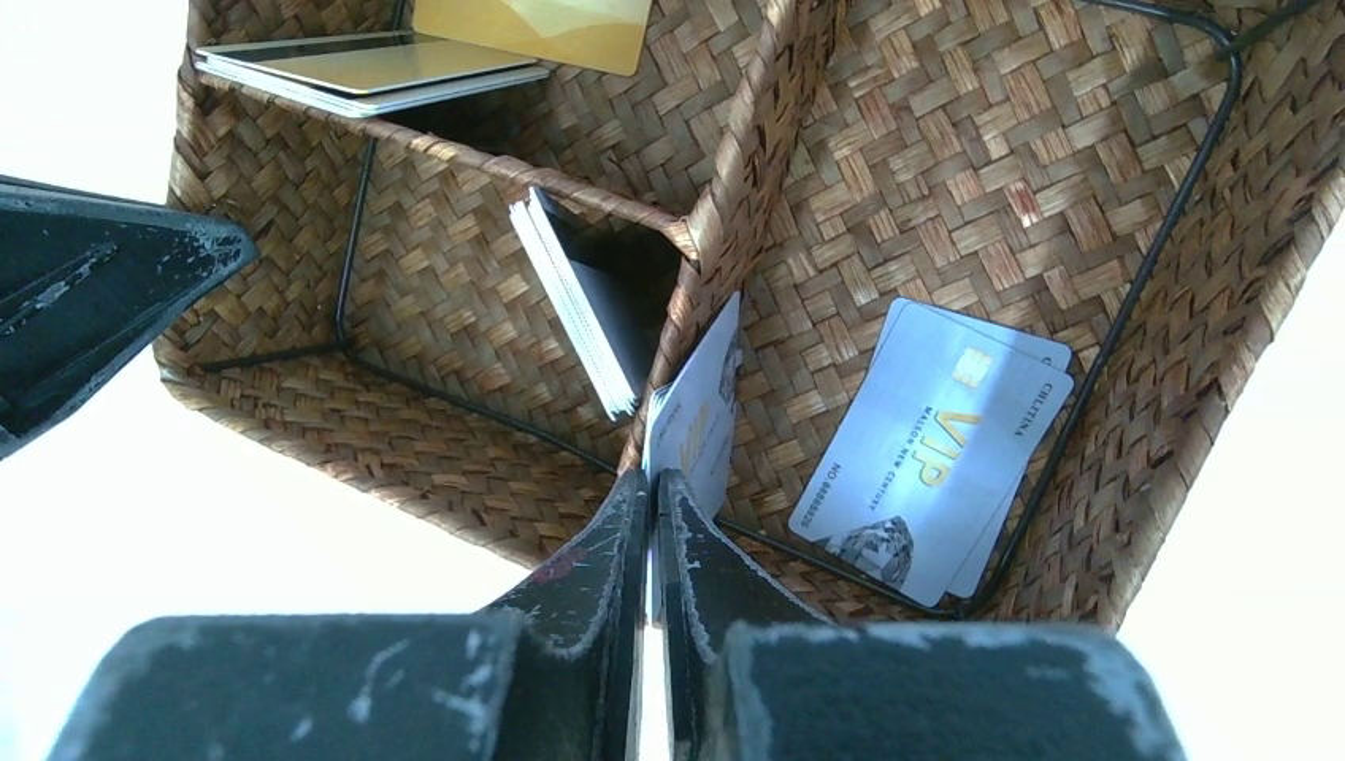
how wide would u say the silver VIP card at (936,452) is
(Unit: centimetres) Number only.
5.7

real length of the silver VIP card at (936,452) (centimetres)? Number only.
9.0

ok so the silver VIP card at (936,452) and the white card at (701,403), which one is further away from the camera in this shot
silver VIP card

Find the real distance, not the image one, between the white card at (701,403) and the silver VIP card at (936,452). (Unit: centimetres) Number only.
8.7

